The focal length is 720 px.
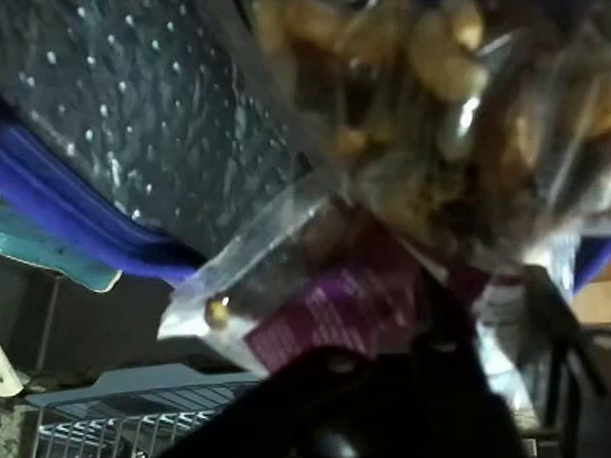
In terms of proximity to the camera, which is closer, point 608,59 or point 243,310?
point 608,59

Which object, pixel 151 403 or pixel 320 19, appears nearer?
pixel 320 19

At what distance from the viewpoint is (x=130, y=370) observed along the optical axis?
2.613 ft

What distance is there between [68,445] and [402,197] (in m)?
0.88

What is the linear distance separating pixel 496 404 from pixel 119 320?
79.4cm

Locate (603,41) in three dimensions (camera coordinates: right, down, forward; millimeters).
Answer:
(57, -36, 134)

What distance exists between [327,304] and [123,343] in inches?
27.81

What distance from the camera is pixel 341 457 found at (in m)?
0.12

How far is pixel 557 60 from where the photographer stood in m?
0.14

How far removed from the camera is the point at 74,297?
895 mm

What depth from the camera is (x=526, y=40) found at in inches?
5.36

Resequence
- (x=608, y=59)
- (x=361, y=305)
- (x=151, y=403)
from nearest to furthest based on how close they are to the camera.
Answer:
(x=608, y=59) → (x=361, y=305) → (x=151, y=403)

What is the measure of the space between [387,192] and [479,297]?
0.03 meters

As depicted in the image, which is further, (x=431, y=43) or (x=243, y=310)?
(x=243, y=310)

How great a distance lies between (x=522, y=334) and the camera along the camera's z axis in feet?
0.49

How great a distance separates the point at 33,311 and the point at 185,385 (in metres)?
0.23

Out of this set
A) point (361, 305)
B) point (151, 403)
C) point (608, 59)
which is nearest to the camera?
point (608, 59)

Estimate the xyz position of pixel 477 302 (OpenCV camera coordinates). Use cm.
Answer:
(3.7, 1.6, 15.0)

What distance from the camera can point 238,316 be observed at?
0.583 ft

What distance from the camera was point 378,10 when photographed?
143mm

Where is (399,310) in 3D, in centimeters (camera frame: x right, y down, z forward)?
(2.2, 1.9, 16.1)

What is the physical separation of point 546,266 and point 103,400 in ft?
2.53

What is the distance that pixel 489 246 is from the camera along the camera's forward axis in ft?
0.49
